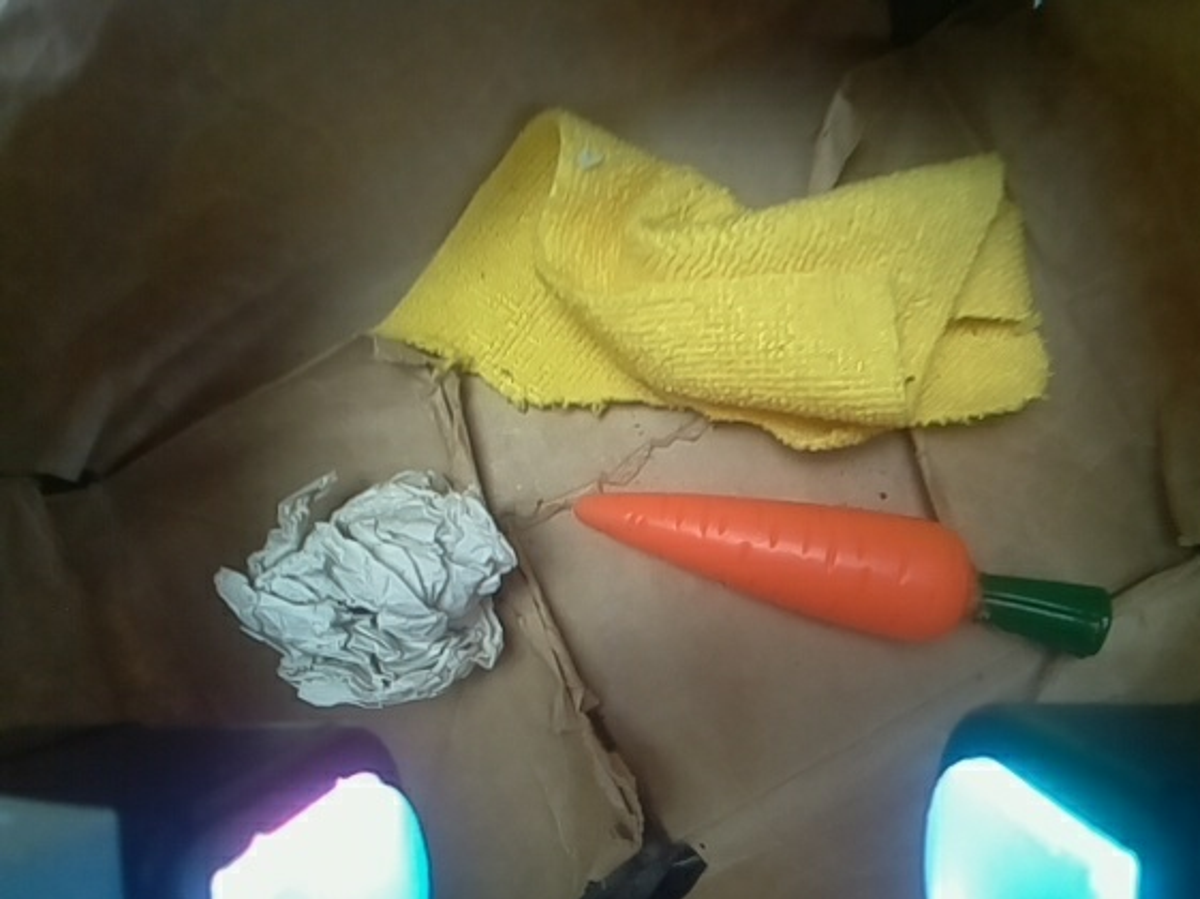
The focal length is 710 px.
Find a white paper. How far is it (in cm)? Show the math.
Location: (375, 583)
Endpoints: (281, 655), (491, 515)
Apparent span = √((491 - 281)² + (655 - 515)²) = 252 px
Physical span ≈ 5.7 cm
Distance = focal length × physical span / apparent span = 710 × 5.7 / 252 = 16.1 cm
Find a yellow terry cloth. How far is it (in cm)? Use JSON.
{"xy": [749, 311], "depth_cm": 15.3}
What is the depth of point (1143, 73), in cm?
12.7
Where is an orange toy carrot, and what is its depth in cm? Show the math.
Location: (803, 561)
Endpoints: (606, 534), (1108, 608)
Apparent span = √((1108 - 606)² + (608 - 534)²) = 507 px
Physical span ≈ 12.4 cm
Distance = focal length × physical span / apparent span = 710 × 12.4 / 507 = 17.4 cm
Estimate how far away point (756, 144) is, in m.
0.182
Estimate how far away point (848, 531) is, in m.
0.170
